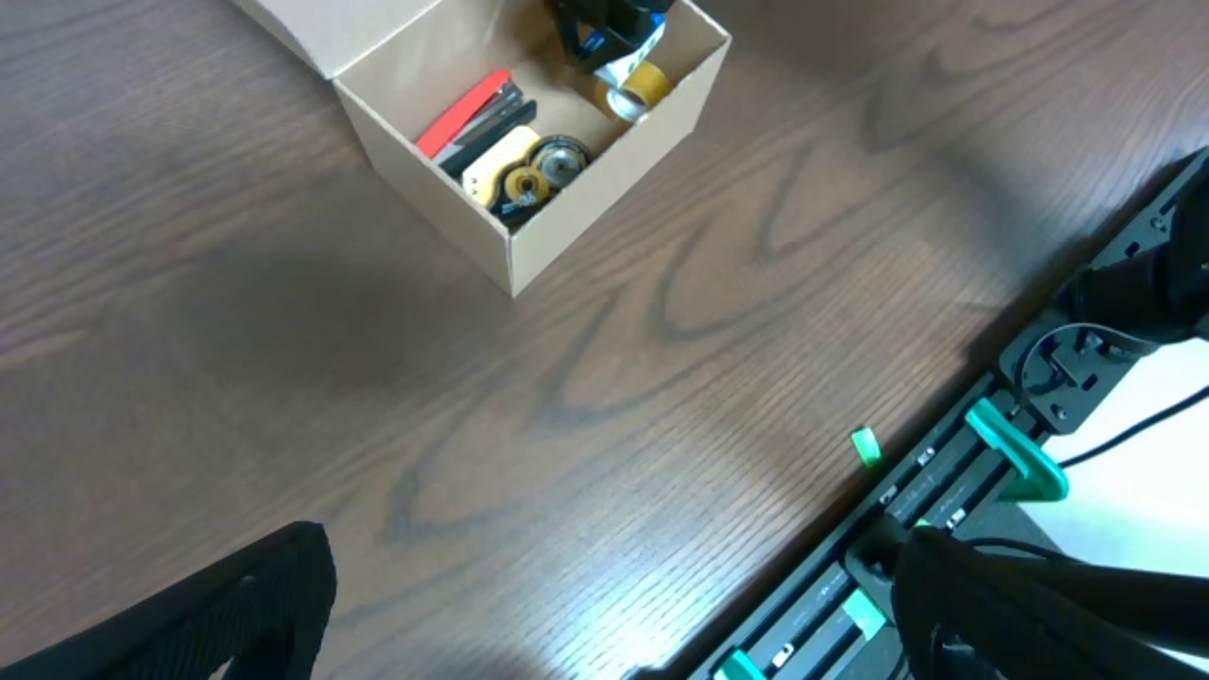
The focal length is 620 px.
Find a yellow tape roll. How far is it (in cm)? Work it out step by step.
Position in the image: (628, 102)
Edges: (606, 111), (656, 68)
Apparent span = √((656 − 606)² + (111 − 68)²) = 66 px
Real span ≈ 4.8 cm
Depth = focal length × real span ÷ apparent span = 620 × 4.8 ÷ 66 = 45.1 cm
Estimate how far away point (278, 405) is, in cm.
37.9
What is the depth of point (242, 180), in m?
0.414
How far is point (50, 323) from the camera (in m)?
0.376
